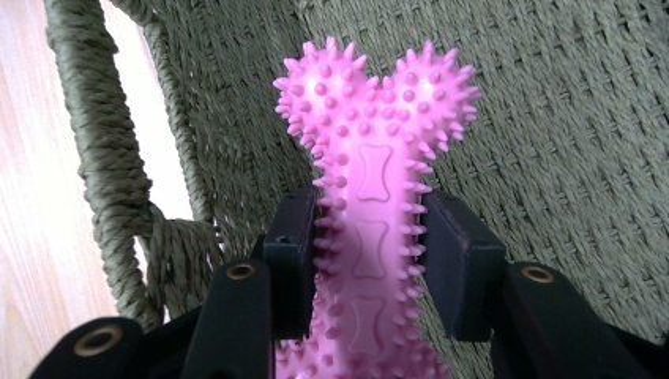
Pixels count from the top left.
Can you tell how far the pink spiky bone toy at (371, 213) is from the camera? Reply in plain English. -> Somewhere near 7.9 cm.
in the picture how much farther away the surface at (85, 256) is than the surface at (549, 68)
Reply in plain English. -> Approximately 3.4 cm.
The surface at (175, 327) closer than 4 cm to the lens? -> No
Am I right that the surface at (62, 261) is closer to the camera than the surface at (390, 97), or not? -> No
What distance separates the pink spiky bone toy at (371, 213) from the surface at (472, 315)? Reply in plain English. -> Close to 3.0 cm.
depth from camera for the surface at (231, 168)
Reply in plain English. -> Depth: 16.5 cm.
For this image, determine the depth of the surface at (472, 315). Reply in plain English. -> Around 7.3 cm.
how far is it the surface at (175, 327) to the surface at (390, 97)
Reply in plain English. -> They're about 6.6 cm apart.
